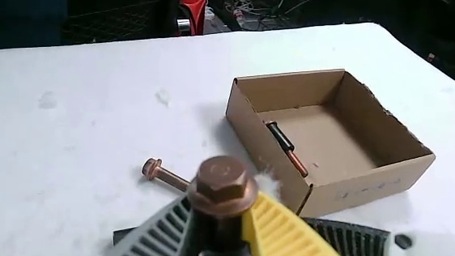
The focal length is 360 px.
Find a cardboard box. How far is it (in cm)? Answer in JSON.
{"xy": [362, 157], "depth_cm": 39.0}
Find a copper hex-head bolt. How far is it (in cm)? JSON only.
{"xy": [223, 190], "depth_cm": 11.1}
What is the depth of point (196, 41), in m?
0.503
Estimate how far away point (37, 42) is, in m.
0.442
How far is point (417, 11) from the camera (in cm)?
157.3
